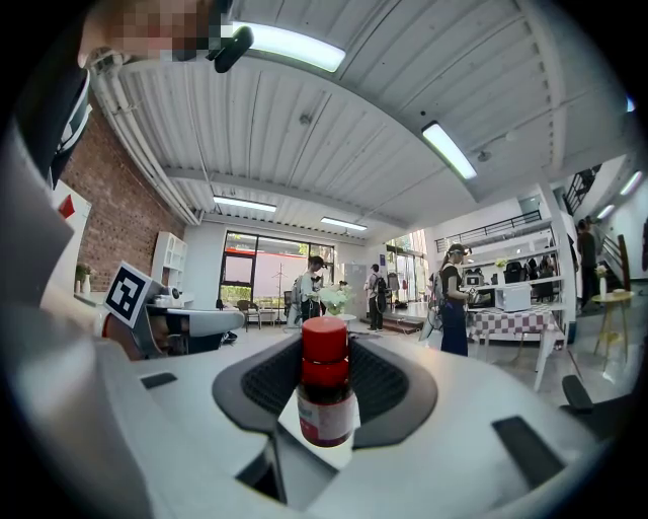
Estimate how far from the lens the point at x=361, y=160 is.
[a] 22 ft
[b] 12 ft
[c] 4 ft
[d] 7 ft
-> d
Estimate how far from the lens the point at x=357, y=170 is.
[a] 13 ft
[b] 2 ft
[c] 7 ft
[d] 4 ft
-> c
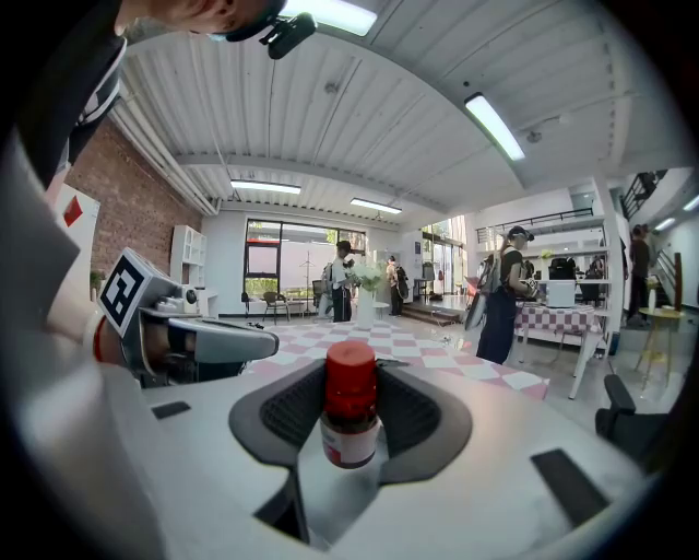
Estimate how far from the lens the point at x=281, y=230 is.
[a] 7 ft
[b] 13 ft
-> b
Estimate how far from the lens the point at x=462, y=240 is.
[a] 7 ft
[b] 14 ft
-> b
